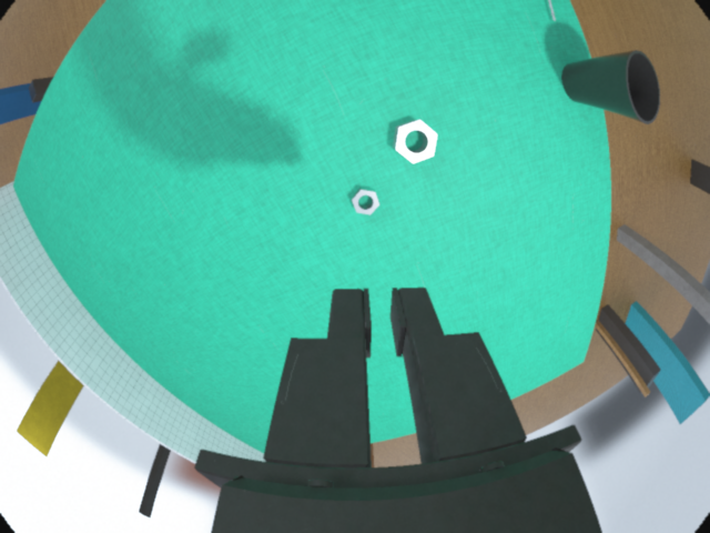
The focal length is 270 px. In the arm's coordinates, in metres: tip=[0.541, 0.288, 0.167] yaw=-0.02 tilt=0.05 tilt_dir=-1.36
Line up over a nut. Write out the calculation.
Nut: pixel (368, 207)
Spot straight below the gripper: (362, 185)
Gap right in the picture ≈ 0.006 m
Gap up in the picture ≈ -0.022 m
Picture right, in the arm's axes = (cos(yaw), sin(yaw)) = (cos(-0.02), sin(-0.02)) = (1.000, -0.020)
Picture up, in the arm's axes = (-sin(yaw), cos(yaw)) = (0.020, 1.000)
Move = gap right × picture right + gap up × picture up = 0.006 × (1.000, -0.020) + (-0.022) × (0.020, 1.000) = (0.006, -0.022) m
New position = tip + move = (0.541, 0.288) + (0.006, -0.022) = (0.547, 0.266) m
Distance to move = √(0.006² + (-0.022)²) = 0.023 m
Already lined up (within 0.02 m)? 0.023 ≥ 0.02, so no
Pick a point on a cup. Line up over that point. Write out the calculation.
Cup: pixel (595, 94)
Spot straight below the gripper: (362, 185)
Gap right in the picture ≈ 0.246 m
Gap up in the picture ≈ 0.140 m
Picture right, in the arm's axes = (cos(yaw), sin(yaw)) = (cos(-0.02), sin(-0.02)) = (1.000, -0.020)
Picture up, in the arm's axes = (-sin(yaw), cos(yaw)) = (0.020, 1.000)
Move = gap right × picture right + gap up × picture up = 0.246 × (1.000, -0.020) + 0.140 × (0.020, 1.000) = (0.249, 0.135) m
New position = tip + move = (0.541, 0.288) + (0.249, 0.135) = (0.790, 0.423) m
Distance to move = √(0.249² + 0.135²) = 0.283 m
Already lined up (within 0.02 m)? 0.283 ≥ 0.02, so no
